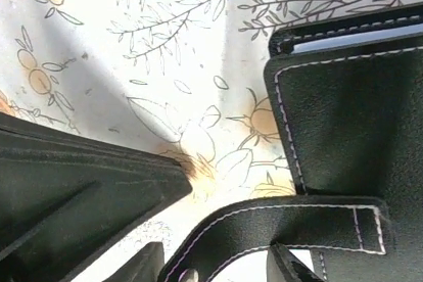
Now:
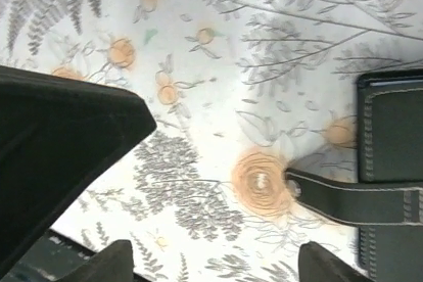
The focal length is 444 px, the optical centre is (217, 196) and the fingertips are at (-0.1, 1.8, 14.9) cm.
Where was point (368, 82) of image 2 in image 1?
[285, 45]
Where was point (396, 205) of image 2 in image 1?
[346, 227]
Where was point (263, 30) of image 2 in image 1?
out of view
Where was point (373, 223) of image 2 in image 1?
[320, 246]
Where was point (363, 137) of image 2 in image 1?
[283, 130]
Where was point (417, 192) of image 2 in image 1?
[369, 212]
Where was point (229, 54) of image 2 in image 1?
[94, 16]
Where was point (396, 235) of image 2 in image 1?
[351, 262]
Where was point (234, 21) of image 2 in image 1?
out of view
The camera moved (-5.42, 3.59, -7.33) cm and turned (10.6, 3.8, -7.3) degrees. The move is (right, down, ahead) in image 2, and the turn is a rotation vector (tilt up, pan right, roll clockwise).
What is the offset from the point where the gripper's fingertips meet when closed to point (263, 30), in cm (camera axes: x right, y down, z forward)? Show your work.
Same point in image 1: out of view, so can't triangulate
Estimated depth ~ 22.4 cm
Right of the camera = (x - centre x) * depth / focal length = (263 - 217) * 22.4 / 444 = 2.3 cm
Down from the camera = (y - centre y) * depth / focal length = (30 - 196) * 22.4 / 444 = -8.4 cm
From the fingertips = (right, down, depth) - fingertips = (2.3, -8.4, 22.4) - (-0.1, 1.8, 14.9) = (2.4, -10.2, 7.5) cm
If I closed now, would that point be between the fingertips? no
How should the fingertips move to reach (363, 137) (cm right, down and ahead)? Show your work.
Same point in image 1: (283, 130)
Lens distortion: small
With the camera's turn undone = (283, 130) rotated by (-10.6, -3.8, 7.3) degrees = (255, 220)
Parallax in x = 255 - 363 = -108 px
Pixels from centre = 255 - 217 = 38 px
Depth = (focal length * move right - pixels from centre * move ahead) / parallax = (444 * (-5.42) - 38 * (-7.33)) / (-108) = (-2406.48 - (-278.54)) / (-108) = -2127.94 / (-108) = 19.7 cm
Right of the camera = (x - centre x) * depth / focal length = (363 - 217) * 19.7 / 444 = 6.5 cm
Down from the camera = (y - centre y) * depth / focal length = (137 - 196) * 19.7 / 444 = -2.6 cm
From the fingertips = (right, down, depth) - fingertips = (6.5, -2.6, 19.7) - (-0.1, 1.8, 14.9) = (6.6, -4.4, 4.8) cm
If I closed now, would that point be between the fingertips? no
